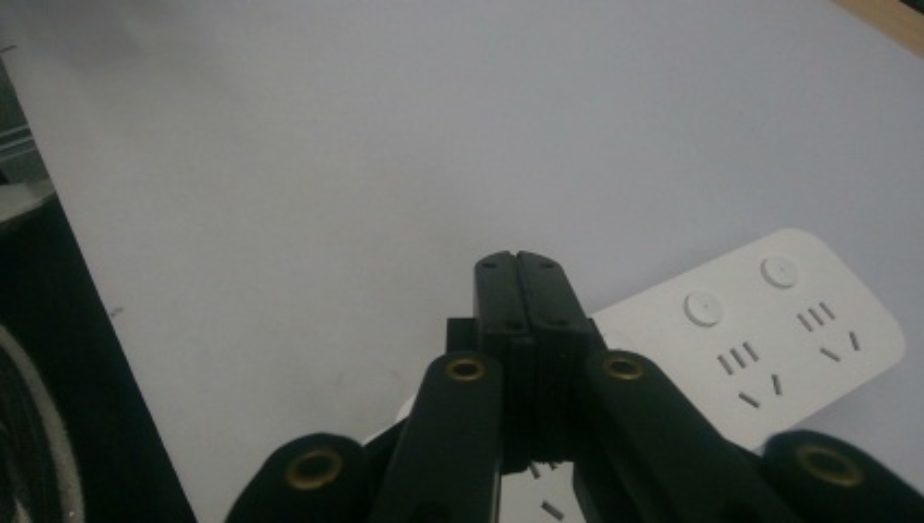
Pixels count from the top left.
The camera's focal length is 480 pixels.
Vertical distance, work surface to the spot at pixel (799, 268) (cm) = 3.2
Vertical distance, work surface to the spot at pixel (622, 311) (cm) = 3.2
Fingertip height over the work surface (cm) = 9.9
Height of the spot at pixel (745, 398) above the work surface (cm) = 3.2
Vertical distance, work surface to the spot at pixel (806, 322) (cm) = 3.2
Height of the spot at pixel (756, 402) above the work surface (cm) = 3.2
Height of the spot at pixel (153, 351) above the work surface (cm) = 0.0
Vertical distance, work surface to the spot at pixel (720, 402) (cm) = 3.2
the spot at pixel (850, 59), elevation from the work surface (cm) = 0.0
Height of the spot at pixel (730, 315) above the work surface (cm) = 3.2
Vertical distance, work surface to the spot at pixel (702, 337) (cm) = 3.2
